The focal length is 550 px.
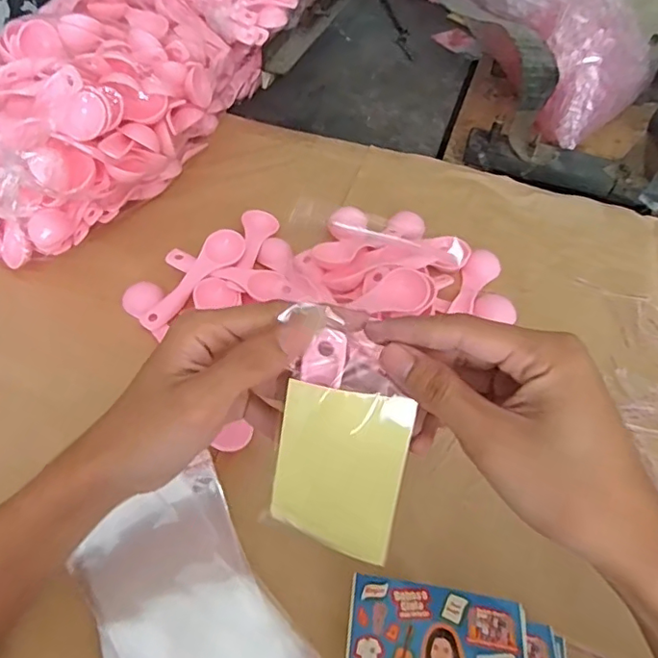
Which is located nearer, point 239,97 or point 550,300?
point 550,300

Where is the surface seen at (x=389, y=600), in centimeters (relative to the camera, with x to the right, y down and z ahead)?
(3.2, 14.8, 31.8)

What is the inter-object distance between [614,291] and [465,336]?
338 millimetres

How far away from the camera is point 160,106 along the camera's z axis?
451 millimetres

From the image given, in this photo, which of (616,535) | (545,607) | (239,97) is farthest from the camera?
(239,97)

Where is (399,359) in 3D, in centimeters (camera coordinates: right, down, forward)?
(3.1, 1.3, 25.3)

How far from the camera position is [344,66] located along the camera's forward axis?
758 millimetres

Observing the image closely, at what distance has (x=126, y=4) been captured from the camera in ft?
1.695

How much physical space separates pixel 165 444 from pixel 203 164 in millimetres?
411

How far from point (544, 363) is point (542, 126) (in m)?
0.520

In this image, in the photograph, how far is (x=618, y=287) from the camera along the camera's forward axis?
20.58 inches

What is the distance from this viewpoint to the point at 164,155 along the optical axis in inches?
18.65

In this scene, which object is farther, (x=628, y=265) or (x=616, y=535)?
(x=628, y=265)

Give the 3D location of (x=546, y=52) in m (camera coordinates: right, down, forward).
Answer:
(0.235, -0.303, 0.607)

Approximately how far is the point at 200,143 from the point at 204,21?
128mm

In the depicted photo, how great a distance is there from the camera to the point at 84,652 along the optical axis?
306 mm

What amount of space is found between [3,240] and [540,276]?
48.9cm

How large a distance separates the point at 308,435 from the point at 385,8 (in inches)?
33.80

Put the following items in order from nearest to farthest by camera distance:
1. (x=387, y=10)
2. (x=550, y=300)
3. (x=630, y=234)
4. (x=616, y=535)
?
1. (x=616, y=535)
2. (x=550, y=300)
3. (x=630, y=234)
4. (x=387, y=10)

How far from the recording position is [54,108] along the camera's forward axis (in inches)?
15.35

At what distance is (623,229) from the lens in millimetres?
580

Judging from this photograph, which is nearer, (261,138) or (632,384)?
(632,384)

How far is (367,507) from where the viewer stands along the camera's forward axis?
10.95 inches
